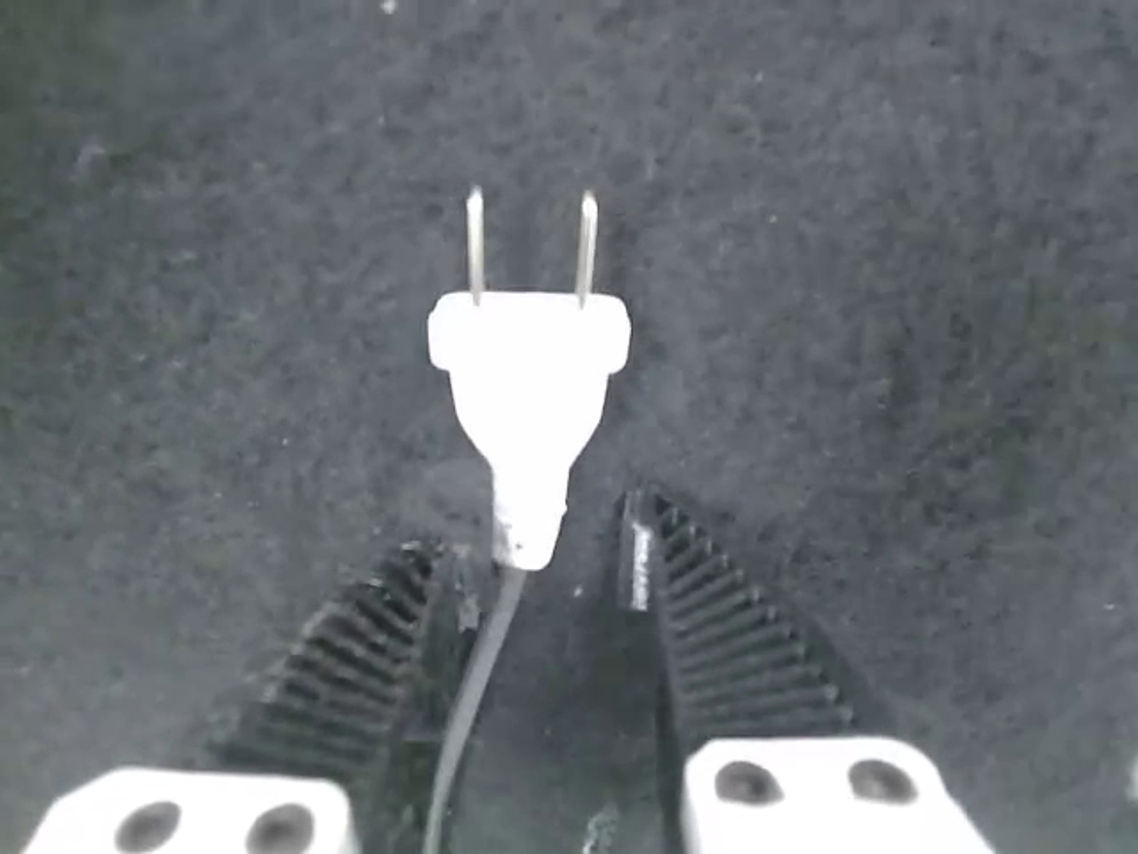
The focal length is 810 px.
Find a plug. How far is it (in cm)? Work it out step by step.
Position in the image: (528, 383)
Edge pixels: (428, 340), (604, 398)
Apparent span = sqrt((604 - 428)**2 + (398 - 340)**2) = 185 px
Actual span ~ 2.5 cm
Distance = focal length * actual span / apparent span = 810 * 2.5 / 185 = 10.9 cm
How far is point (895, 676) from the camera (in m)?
0.132
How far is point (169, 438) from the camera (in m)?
0.110
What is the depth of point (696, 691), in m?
0.087
